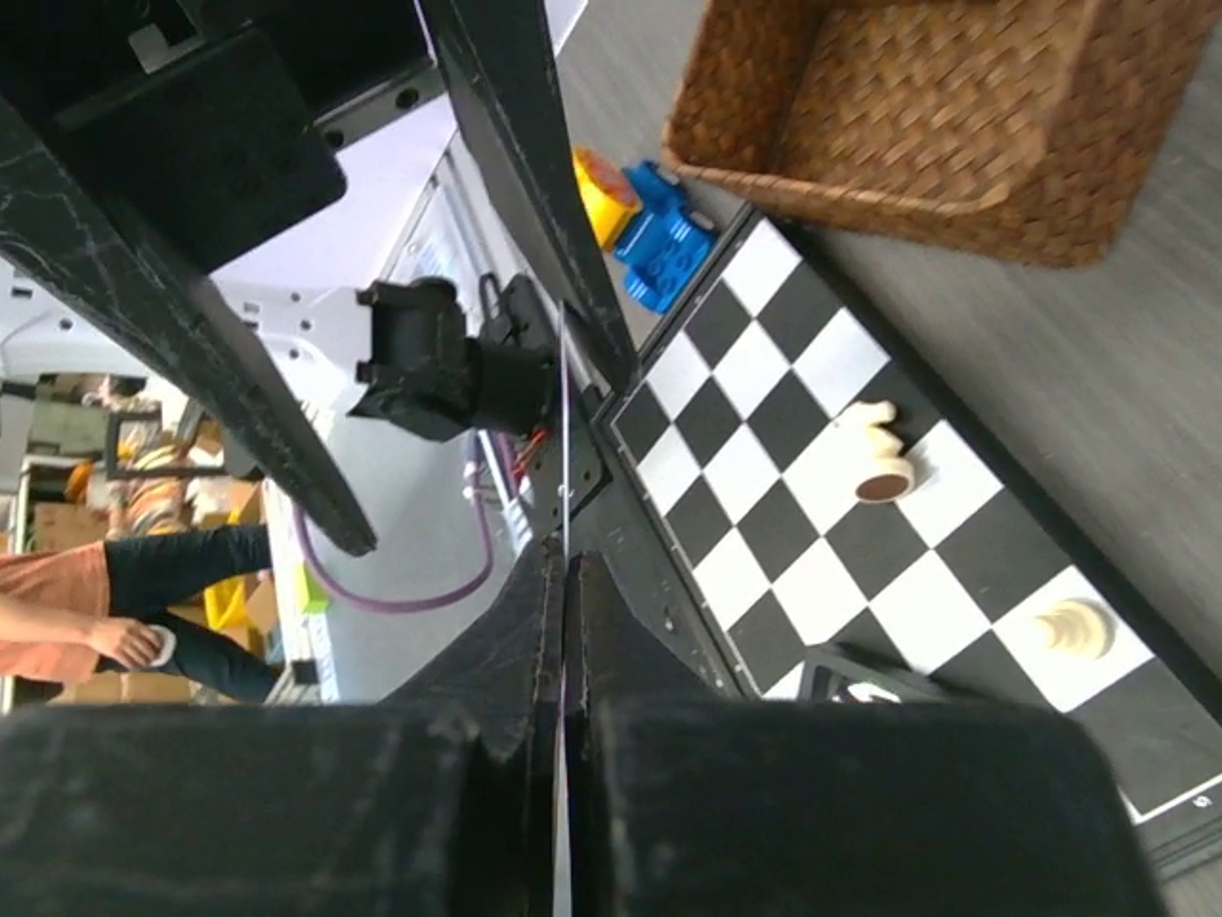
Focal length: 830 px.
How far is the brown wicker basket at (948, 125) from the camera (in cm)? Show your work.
True size ≈ 20.4 cm
Opposite edges: (665, 132), (1163, 132)
Size in pixels = 1163 - 665 = 498 px
Distance from the camera = focal length * true size / size in pixels = 830 * 20.4 / 498 = 34.0 cm
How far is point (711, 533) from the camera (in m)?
0.407
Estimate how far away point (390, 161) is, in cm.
76.2
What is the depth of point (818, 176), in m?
0.422
